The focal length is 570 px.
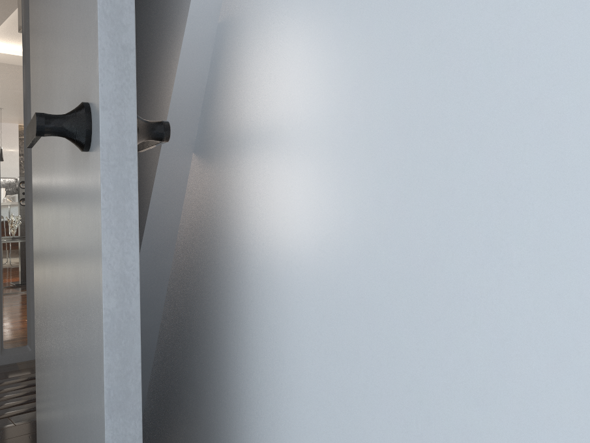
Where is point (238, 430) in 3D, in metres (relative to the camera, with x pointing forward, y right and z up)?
(0.80, -0.08, -0.28)

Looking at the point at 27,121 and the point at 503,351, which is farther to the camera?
the point at 27,121

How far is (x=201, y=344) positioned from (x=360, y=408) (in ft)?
1.50

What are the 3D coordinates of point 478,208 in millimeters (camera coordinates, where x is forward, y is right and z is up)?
(385, 126, 9)

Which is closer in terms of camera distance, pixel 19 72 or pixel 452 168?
pixel 452 168

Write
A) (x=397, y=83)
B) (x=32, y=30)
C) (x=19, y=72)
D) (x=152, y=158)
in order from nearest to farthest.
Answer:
(x=397, y=83)
(x=152, y=158)
(x=32, y=30)
(x=19, y=72)

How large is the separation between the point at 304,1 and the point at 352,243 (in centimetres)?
26

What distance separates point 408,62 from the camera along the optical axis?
45 centimetres

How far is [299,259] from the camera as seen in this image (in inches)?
24.6

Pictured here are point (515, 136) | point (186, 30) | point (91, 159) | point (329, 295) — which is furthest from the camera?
point (186, 30)

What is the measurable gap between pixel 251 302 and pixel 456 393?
1.23 ft

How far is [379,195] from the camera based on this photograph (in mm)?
487

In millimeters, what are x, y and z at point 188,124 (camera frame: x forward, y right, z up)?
(908, -164, 151)

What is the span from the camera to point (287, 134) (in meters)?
0.64

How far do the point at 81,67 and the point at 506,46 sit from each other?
582mm

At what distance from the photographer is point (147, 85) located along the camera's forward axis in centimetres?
96

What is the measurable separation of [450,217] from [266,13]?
15.6 inches

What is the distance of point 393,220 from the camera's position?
1.55ft

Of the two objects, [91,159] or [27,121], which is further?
[27,121]

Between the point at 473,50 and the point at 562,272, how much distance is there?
0.53 ft

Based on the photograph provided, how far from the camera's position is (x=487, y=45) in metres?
0.37

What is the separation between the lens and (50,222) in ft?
3.71

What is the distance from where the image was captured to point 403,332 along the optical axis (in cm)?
46
